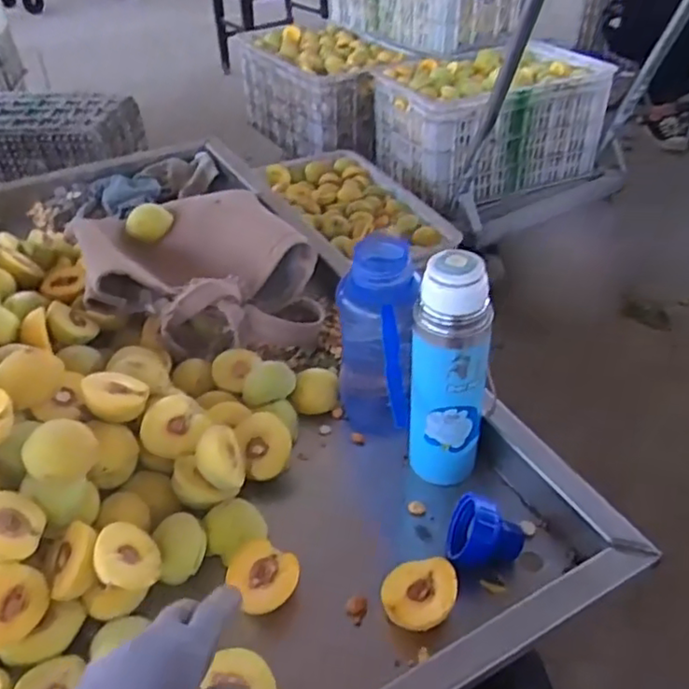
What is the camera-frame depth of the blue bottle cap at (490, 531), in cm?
54.3
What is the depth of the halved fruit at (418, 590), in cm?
51.4
